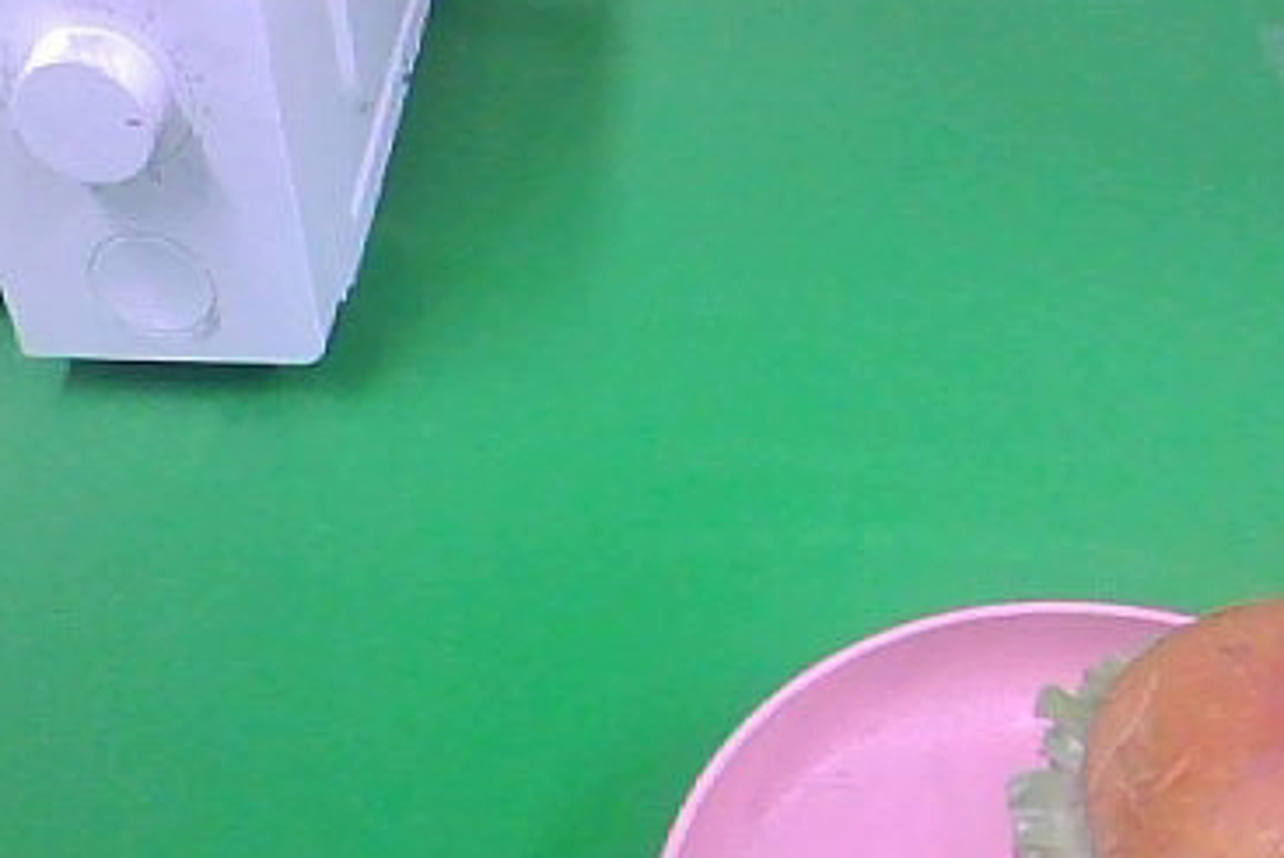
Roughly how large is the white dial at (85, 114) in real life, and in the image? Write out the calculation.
True size ≈ 3.7 cm
Endpoints: (59, 168), (125, 37)
Size in pixels = sqrt((125 - 59)^2 + (168 - 37)^2) = 147 px
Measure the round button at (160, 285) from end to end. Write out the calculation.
True size ≈ 3.5 cm
Endpoints: (92, 285), (215, 285)
Size in pixels = 215 - 92 = 123 px
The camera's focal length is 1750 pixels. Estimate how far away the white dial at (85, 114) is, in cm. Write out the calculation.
Depth = focal length * true size / size in pixels = 1750 * 3.7 / 147 = 44.0 cm
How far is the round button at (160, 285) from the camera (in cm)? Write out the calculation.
Depth = focal length * true size / size in pixels = 1750 * 3.5 / 123 = 49.8 cm
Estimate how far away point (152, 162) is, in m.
0.459
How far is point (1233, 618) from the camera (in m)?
0.336
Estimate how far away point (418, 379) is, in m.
0.529
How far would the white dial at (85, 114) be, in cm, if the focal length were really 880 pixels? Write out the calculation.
Depth = focal length * true size / size in pixels = 880 * 3.7 / 147 = 22.1 cm
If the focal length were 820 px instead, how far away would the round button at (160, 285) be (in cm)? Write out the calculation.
Depth = focal length * true size / size in pixels = 820 * 3.5 / 123 = 23.3 cm
